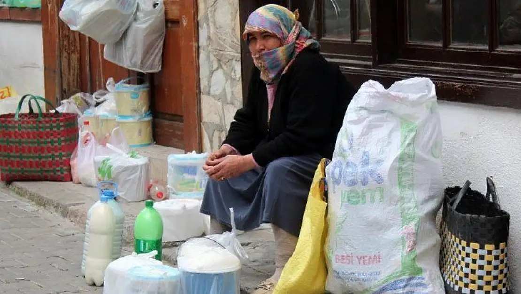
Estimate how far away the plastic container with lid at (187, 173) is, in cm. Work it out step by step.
Edge pixels: (188, 152), (188, 198)
Physical span ≈ 31.2 cm
Span in pixels = 198 - 152 = 46 px
Focal length ≈ 880 px
Distance from the camera = focal length · physical span / span in pixels = 880 · 31.2 / 46 = 596.9 cm
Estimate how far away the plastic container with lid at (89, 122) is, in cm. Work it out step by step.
Edge pixels: (87, 109), (96, 136)
Physical span ≈ 26.8 cm
Span in pixels = √((96 - 87)² + (136 - 109)²) = 28 px
Distance from the camera = focal length · physical span / span in pixels = 880 · 26.8 / 28 = 842.3 cm
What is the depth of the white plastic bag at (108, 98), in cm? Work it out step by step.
Edge pixels: (111, 77), (111, 116)
Physical span ≈ 35.3 cm
Span in pixels = 116 - 77 = 39 px
Distance from the camera = focal length · physical span / span in pixels = 880 · 35.3 / 39 = 796.5 cm
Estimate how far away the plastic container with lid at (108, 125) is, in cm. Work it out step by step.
Edge pixels: (104, 115), (104, 136)
Physical span ≈ 19.2 cm
Span in pixels = 136 - 115 = 21 px
Distance from the camera = focal length · physical span / span in pixels = 880 · 19.2 / 21 = 804.6 cm
